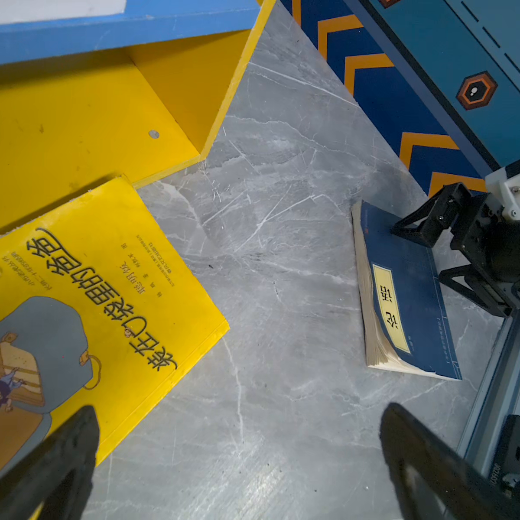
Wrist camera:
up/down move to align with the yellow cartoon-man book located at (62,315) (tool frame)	Down: 0.031 meters.
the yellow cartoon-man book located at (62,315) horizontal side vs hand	Left.
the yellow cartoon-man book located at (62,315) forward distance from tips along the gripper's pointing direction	0.094 meters.
